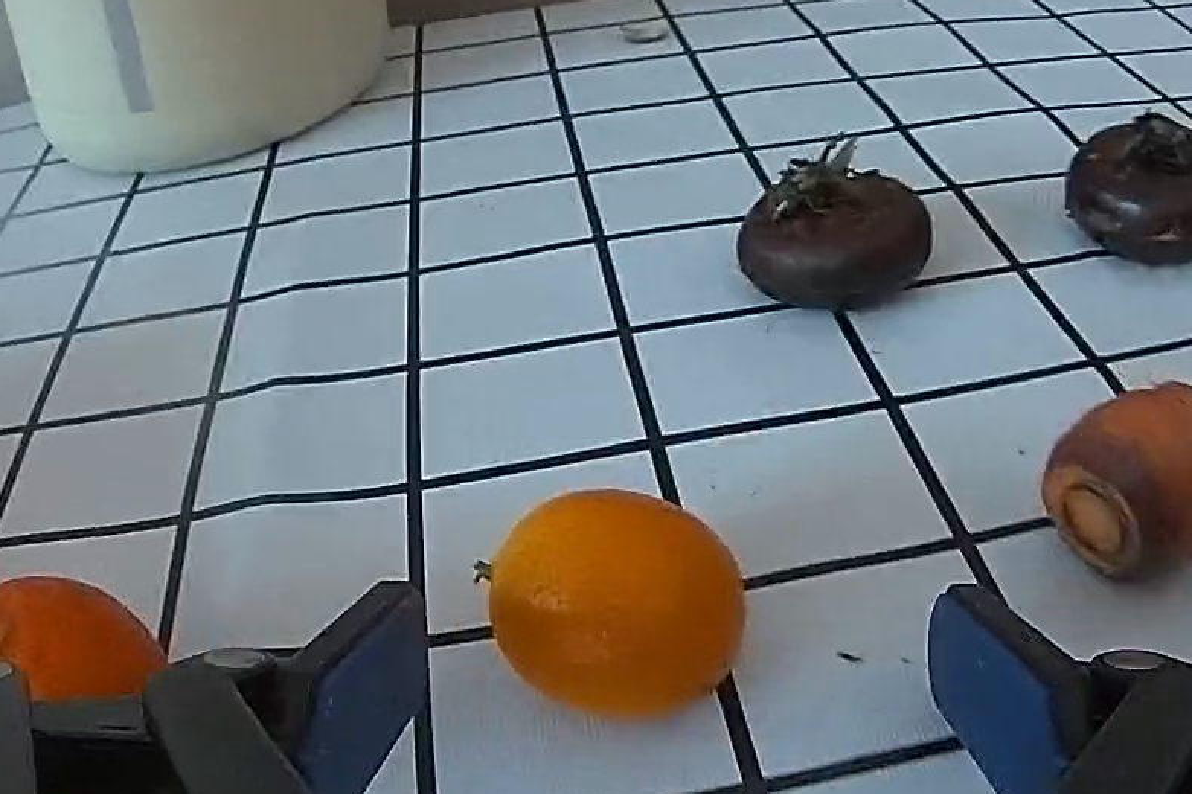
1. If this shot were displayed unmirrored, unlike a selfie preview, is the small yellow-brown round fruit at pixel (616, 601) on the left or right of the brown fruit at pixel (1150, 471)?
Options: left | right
left
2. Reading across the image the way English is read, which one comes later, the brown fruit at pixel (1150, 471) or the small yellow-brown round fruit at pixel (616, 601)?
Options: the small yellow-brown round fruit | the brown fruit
the brown fruit
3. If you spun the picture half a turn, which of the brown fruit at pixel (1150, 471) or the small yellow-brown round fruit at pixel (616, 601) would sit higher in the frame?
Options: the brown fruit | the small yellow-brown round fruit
the small yellow-brown round fruit
